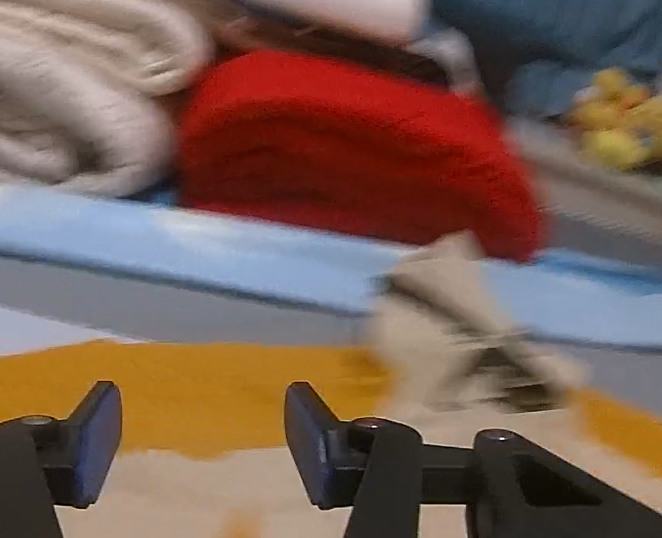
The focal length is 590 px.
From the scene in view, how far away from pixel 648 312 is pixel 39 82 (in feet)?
3.214

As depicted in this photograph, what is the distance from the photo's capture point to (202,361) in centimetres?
54.4

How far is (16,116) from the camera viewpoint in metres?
0.700

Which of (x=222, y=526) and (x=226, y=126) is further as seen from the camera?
(x=226, y=126)

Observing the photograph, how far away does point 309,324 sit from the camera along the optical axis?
0.651 m

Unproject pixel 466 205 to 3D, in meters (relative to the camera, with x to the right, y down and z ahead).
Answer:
(0.186, -0.084, 0.782)

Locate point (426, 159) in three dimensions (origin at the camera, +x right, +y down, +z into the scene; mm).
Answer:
(126, -137, 743)

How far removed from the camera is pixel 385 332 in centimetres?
59.3

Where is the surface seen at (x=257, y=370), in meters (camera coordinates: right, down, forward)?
(-0.070, 0.098, 0.560)

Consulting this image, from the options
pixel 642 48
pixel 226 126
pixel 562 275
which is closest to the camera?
pixel 226 126

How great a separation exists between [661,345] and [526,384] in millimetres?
391

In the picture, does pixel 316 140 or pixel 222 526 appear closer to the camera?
pixel 222 526

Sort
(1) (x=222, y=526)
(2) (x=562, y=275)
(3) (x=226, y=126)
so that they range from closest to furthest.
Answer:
(1) (x=222, y=526), (3) (x=226, y=126), (2) (x=562, y=275)

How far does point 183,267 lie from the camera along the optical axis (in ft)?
2.152

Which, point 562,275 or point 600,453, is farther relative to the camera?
point 562,275

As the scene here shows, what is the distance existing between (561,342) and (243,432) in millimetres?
493

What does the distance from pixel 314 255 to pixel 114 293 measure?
25.2 cm

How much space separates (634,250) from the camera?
1.203 m

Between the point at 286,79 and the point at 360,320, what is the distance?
320mm

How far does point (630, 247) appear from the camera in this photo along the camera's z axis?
122.0cm

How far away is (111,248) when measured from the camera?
0.646 meters

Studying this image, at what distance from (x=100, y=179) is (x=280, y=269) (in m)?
0.259

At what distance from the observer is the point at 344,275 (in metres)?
0.723
